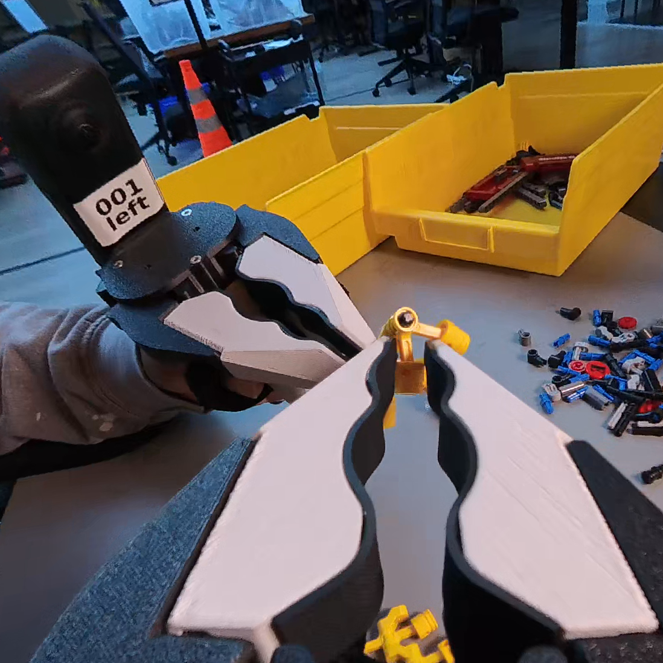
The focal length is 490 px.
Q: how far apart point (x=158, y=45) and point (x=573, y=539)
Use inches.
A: 127.0 in.
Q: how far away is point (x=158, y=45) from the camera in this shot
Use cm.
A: 284.1 cm.
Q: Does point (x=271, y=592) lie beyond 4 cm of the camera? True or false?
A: True.
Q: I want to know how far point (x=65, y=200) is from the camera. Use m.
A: 0.245 m.
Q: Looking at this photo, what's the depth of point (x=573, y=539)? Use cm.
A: 6.6 cm.
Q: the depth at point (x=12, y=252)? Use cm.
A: 343.5 cm.
